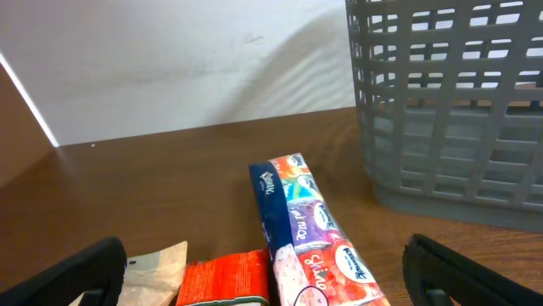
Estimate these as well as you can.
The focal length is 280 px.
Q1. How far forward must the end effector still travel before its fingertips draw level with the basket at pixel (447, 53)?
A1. Still 0.142 m.

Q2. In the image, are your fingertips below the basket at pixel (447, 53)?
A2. Yes.

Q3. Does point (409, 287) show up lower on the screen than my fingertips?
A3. Yes.

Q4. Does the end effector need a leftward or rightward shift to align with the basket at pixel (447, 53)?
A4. I'm going with right.

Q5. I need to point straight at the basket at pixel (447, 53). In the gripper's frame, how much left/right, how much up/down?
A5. You'd move 0.129 m to the right and 0.050 m up.

